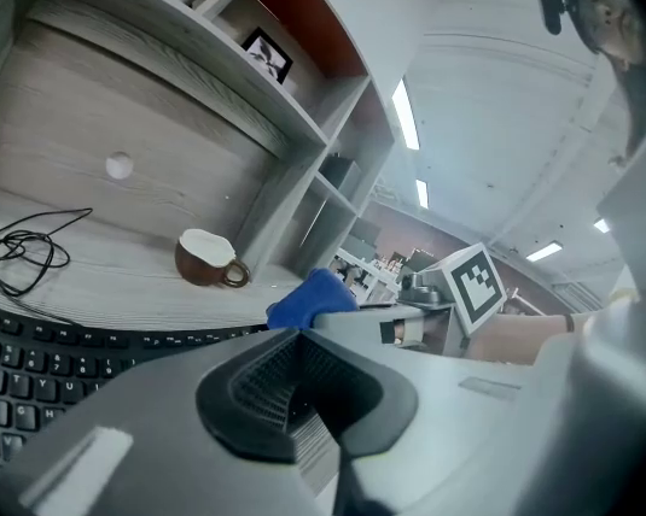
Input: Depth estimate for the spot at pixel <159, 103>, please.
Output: 16.8 cm
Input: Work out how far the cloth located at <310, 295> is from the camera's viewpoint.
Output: 19.3 cm
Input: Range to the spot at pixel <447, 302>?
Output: 14.9 cm
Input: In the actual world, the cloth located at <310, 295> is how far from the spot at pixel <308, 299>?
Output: 0.5 cm
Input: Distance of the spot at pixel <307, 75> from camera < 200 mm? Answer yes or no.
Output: no
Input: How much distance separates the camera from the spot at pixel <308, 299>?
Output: 19.0 cm
